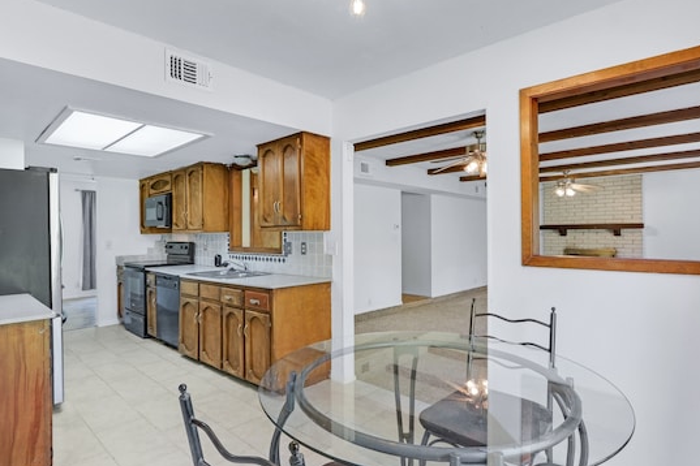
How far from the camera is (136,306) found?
4.79 meters

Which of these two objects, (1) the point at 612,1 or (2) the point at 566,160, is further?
(2) the point at 566,160

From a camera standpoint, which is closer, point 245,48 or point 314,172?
point 245,48

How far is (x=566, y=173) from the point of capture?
19.6 feet

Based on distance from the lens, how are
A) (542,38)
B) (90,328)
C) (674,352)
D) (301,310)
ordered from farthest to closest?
(90,328) → (301,310) → (542,38) → (674,352)

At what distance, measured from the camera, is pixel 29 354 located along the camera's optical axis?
74.9 inches

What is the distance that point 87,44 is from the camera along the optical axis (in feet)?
6.71

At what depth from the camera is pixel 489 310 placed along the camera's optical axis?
7.62 feet

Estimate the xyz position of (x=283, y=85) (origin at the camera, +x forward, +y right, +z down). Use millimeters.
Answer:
(2948, -499, -1113)

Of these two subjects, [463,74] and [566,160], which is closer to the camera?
[463,74]

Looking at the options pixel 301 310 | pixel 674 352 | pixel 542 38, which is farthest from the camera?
pixel 301 310

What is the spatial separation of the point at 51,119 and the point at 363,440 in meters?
2.98

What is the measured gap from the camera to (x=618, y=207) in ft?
22.6

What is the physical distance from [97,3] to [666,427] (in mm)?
3358

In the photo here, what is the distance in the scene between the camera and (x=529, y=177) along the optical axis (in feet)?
7.12

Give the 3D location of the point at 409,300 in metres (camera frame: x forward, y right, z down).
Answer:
(6.95, 1.07, 1.19)

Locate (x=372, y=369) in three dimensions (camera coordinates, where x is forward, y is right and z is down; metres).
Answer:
(2.06, 0.12, 0.71)

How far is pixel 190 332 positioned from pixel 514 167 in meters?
3.29

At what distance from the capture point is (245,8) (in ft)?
6.44

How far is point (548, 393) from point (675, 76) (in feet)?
5.99

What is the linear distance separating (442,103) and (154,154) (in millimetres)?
2972

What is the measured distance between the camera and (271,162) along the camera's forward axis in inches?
137

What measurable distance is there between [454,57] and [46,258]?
3.10 m
